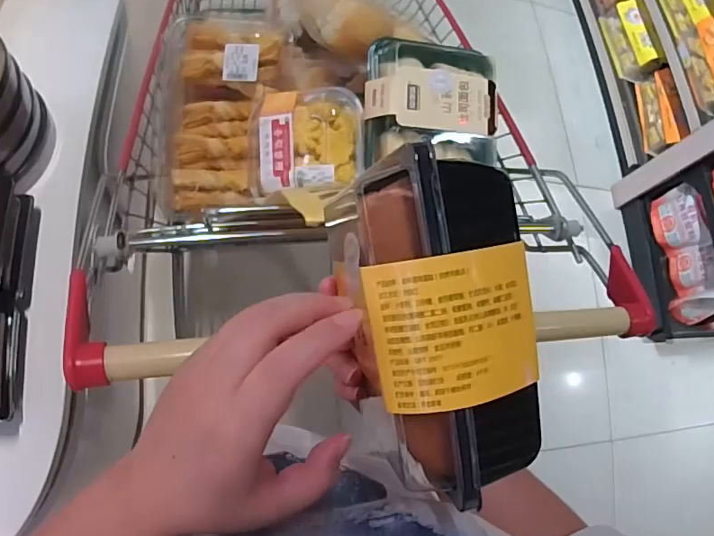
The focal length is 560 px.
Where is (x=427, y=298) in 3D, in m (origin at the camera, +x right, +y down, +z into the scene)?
(0.027, 0.012, 0.214)

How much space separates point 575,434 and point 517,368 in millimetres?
1452

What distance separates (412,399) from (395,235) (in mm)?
68

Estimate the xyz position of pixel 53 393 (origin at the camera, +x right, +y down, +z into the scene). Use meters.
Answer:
(-0.377, 0.141, 0.597)

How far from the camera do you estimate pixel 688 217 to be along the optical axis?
1.464 metres

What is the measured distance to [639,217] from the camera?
1.599 metres

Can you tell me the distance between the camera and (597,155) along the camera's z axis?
176.6cm

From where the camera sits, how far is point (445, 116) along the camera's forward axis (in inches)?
23.91

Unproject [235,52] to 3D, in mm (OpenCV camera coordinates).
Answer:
(-142, -257, 606)

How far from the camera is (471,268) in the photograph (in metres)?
0.215

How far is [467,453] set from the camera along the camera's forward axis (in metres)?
0.217

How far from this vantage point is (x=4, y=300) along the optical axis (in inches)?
22.25

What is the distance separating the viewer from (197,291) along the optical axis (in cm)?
136.3

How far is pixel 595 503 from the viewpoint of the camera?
1422mm

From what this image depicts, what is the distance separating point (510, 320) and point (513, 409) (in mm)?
39
